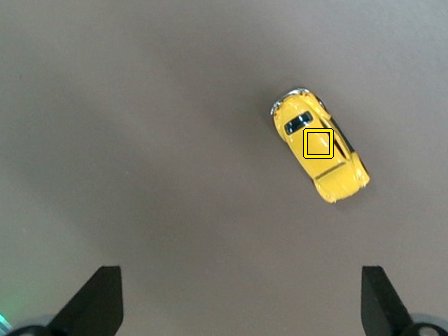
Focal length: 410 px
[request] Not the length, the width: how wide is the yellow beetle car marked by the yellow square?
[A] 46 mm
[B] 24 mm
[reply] A
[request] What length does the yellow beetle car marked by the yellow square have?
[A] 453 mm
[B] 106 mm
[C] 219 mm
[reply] B
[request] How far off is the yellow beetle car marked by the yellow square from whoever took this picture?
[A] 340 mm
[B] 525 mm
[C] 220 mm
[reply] A
